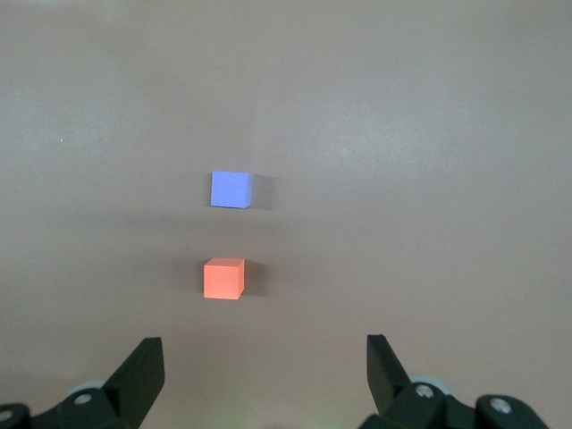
From the tips of the fingers, how far forward along the approach axis is the blue block @ <231, 191>? Round it. Use a full sentence.
Answer: Looking down the gripper's axis, the fingertips are behind the blue block @ <231, 191> by 0.44m.
What lateral and vertical jog brings the TCP onto the line toward the blue block @ <231, 191>? Round it. Use a full sentence.
Answer: The gripper is lined up with the blue block @ <231, 191> once it moves 0.08m to the left and 0.05m up.
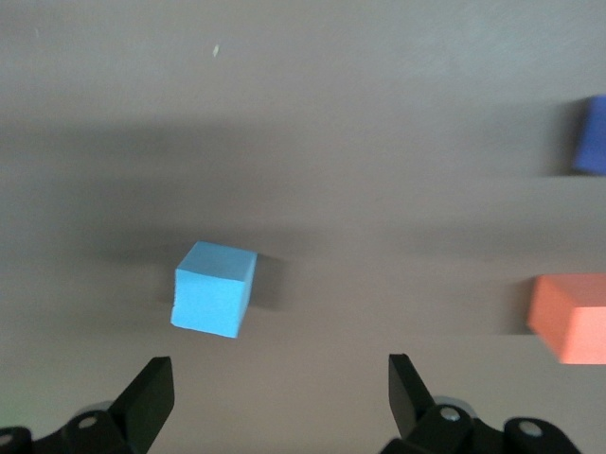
From the tips of the fingers, how far forward along the approach axis is the orange block @ <566, 316>? Round it. Use a full sentence.
Answer: Looking down the gripper's axis, the fingertips are behind the orange block @ <566, 316> by 0.15m.
What lateral and vertical jog brings the TCP onto the line toward the blue block @ <213, 276>? Round it. Use a full sentence.
Answer: The gripper is lined up with the blue block @ <213, 276> once it moves 0.07m to the left and 0.00m up.
